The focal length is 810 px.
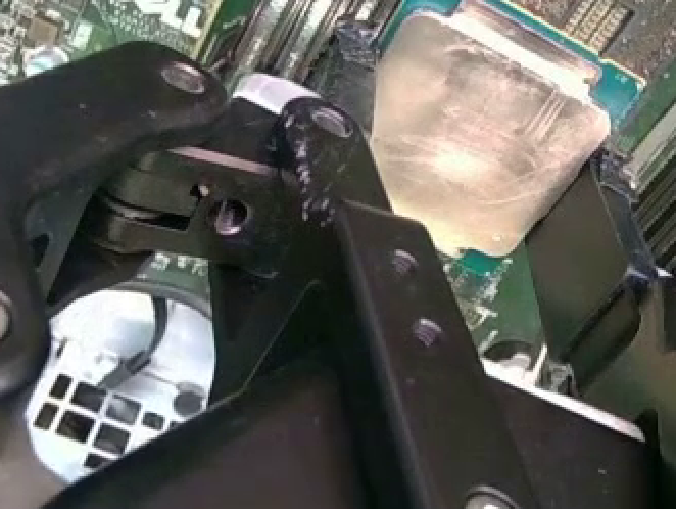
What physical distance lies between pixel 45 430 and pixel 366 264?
9.41 inches

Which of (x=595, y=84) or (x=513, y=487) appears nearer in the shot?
(x=513, y=487)

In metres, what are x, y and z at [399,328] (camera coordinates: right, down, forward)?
(0.006, 0.007, 0.077)

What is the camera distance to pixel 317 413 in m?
0.074

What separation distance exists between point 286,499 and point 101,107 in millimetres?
50

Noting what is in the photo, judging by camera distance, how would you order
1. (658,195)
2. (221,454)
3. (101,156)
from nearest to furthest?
1. (221,454)
2. (101,156)
3. (658,195)

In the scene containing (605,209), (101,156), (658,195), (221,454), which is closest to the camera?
(221,454)

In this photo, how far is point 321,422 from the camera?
74 millimetres

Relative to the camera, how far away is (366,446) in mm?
71

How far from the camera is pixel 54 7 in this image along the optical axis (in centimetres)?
21.2

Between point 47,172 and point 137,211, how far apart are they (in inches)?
0.87

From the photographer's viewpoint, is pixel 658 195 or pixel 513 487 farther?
pixel 658 195

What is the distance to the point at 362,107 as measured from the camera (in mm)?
124

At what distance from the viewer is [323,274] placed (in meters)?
0.089

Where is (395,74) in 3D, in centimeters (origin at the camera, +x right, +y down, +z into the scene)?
(1.0, -3.1, 13.6)

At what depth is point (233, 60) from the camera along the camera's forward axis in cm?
21.0

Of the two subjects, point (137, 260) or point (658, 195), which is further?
point (658, 195)

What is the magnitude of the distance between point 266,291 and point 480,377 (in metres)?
0.036

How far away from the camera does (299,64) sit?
0.696ft

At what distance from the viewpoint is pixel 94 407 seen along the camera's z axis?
12.01 inches

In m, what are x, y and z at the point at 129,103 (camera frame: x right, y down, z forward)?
(-0.024, -0.018, 0.095)

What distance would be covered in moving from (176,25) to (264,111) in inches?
4.20
